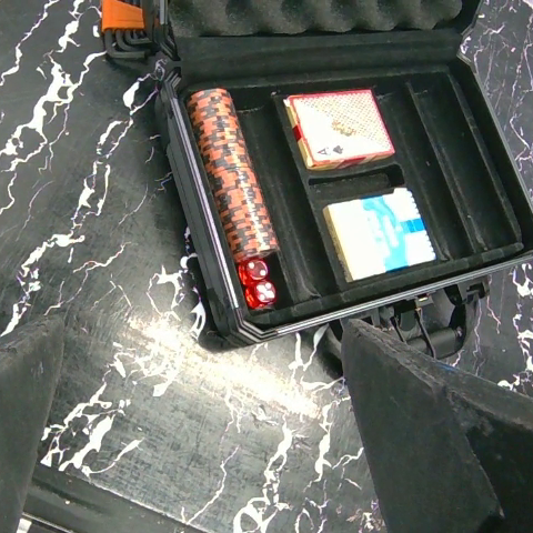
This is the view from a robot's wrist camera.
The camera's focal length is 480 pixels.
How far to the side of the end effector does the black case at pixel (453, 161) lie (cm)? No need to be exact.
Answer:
right by 25 centimetres
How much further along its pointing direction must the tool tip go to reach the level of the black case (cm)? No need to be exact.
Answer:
about 31 centimetres
